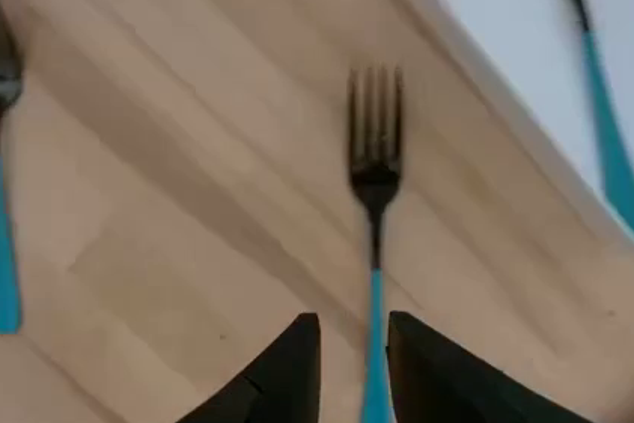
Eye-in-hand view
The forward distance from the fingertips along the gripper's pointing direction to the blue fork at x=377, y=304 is 0.120 meters.
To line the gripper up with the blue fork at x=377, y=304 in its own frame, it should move 0.021 meters right and 0.056 meters down.
